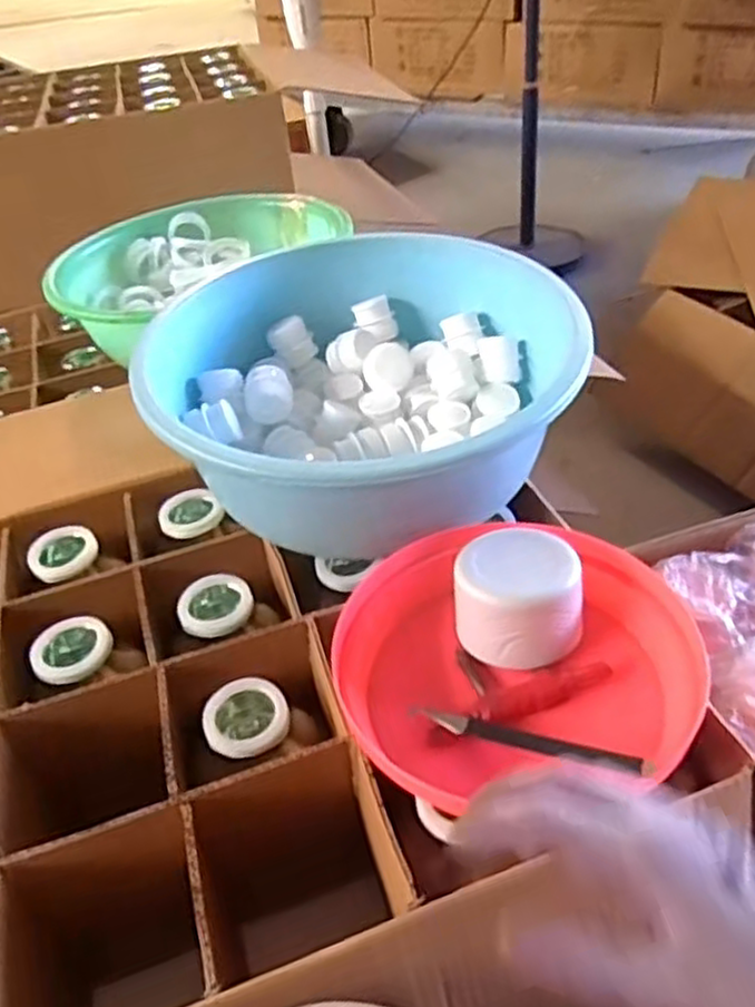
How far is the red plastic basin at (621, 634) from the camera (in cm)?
52.5
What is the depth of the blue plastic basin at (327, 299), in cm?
72.4
